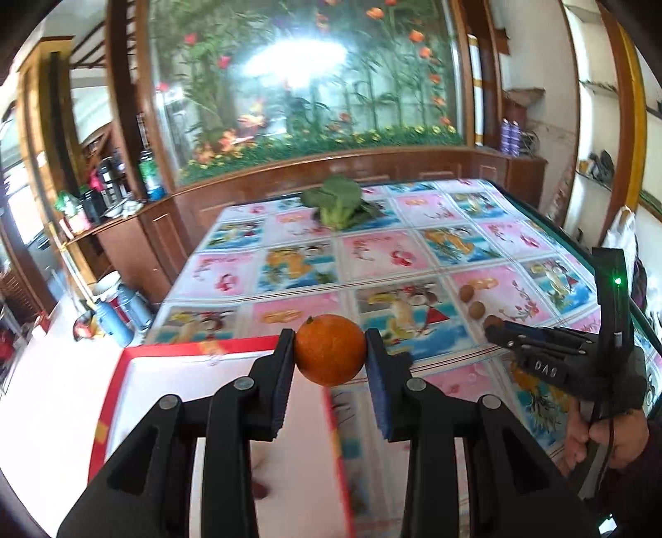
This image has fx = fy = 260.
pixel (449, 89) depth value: 1074 mm
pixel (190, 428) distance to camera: 61 mm
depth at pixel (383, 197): 577 mm
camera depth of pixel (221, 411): 64 mm
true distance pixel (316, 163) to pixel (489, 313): 1132 mm
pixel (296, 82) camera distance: 1020 mm
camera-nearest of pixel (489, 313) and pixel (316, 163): pixel (489, 313)
